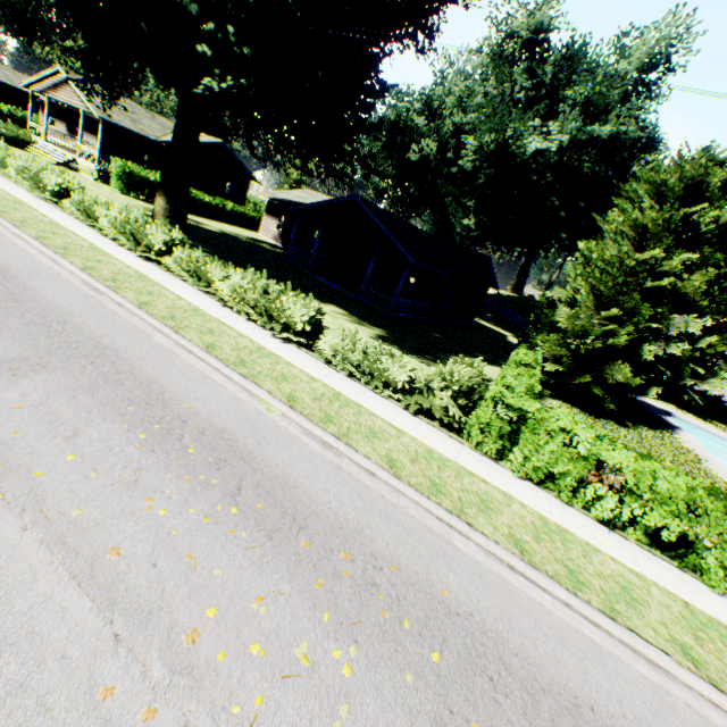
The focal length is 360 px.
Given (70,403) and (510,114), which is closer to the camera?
(70,403)

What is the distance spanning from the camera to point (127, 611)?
3.48m

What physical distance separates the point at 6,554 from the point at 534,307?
64.2 m

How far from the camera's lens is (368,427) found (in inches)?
328

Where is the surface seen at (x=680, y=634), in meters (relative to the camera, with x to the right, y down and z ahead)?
(5.17, 4.41, 5.92)

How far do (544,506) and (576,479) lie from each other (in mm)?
1016

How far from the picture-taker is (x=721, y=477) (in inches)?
655

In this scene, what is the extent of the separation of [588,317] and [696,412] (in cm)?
3017

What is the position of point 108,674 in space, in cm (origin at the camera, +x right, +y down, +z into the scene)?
(-212, 259, 303)

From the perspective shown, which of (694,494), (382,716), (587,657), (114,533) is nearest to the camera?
(382,716)

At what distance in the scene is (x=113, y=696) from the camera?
9.57 ft

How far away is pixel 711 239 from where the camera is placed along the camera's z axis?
30.4m

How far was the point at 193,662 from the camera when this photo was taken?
3.31 meters

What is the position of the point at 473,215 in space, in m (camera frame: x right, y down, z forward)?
(10.48, -14.17, 34.75)

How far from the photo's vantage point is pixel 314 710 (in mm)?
3320

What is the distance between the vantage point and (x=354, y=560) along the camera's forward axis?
500 centimetres

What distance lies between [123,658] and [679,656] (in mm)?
7461

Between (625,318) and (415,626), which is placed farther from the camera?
(625,318)

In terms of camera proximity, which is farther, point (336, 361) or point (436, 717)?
point (336, 361)

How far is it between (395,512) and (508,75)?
4019 centimetres

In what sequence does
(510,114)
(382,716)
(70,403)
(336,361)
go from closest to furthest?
(382,716) < (70,403) < (336,361) < (510,114)

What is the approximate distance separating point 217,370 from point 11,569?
527cm

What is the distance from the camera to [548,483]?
8734 millimetres
